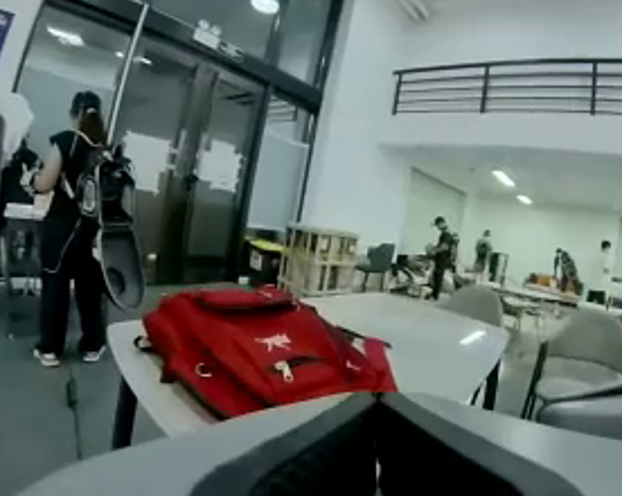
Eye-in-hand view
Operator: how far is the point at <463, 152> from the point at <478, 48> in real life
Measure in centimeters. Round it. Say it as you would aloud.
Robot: one hundred sixty-two centimetres
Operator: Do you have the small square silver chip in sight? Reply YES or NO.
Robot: NO
